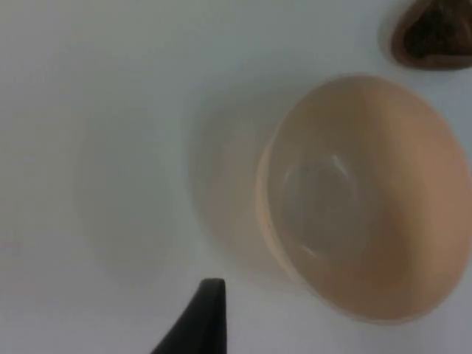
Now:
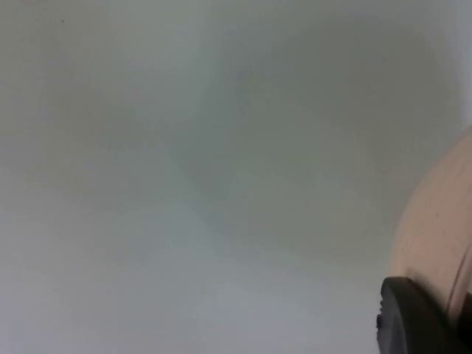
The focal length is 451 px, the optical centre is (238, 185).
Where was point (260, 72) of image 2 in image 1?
[316, 143]
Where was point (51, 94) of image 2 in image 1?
[195, 149]
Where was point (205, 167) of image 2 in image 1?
[284, 200]
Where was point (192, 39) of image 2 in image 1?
[277, 122]
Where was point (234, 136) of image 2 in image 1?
[301, 181]
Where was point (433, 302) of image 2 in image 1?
on the gripper
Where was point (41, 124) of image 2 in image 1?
[188, 166]
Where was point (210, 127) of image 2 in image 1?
[287, 175]
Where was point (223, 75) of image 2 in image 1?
[294, 144]
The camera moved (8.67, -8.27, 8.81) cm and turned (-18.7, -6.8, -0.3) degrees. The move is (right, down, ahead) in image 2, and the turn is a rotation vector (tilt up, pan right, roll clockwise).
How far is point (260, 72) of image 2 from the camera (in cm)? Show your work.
In image 1: (316, 143)
Lens distortion: small
Without the rotation = (316, 143) rotated by (18.7, 6.8, 0.3) degrees = (384, -19)
Disparity in x = 384 − 260 = 124 px
Pixels from centre = 384 − 238 = 146 px
Depth = (focal length × move right − pixels from centre × move ahead) / disparity = (451 × 8.67 − 146 × 8.81) / 124 = (3910.17 − 1286.26) / 124 = 2623.91 / 124 = 21.2 cm
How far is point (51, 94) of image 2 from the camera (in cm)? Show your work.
In image 1: (195, 149)
Lens distortion: small
Without the rotation = (195, 149) rotated by (18.7, 6.8, 0.3) degrees = (248, -9)
Disparity in x = 248 − 51 = 197 px
Pixels from centre = 248 − 238 = 10 px
Depth = (focal length × move right − pixels from centre × move ahead) / disparity = (451 × 8.67 − 10 × 8.81) / 197 = (3910.17 − 88.1) / 197 = 3822.07 / 197 = 19.4 cm
